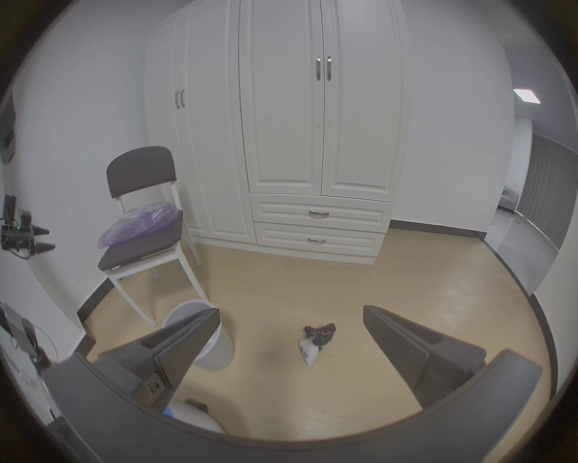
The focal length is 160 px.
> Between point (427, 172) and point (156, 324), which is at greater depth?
Point (427, 172).
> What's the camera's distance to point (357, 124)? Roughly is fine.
57 centimetres.
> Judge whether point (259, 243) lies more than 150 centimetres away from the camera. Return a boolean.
False
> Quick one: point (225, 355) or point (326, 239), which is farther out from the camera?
Point (326, 239).
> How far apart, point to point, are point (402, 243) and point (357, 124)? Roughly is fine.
105 centimetres.
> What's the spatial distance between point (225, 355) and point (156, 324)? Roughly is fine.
49 centimetres.
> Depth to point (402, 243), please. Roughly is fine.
115 centimetres.
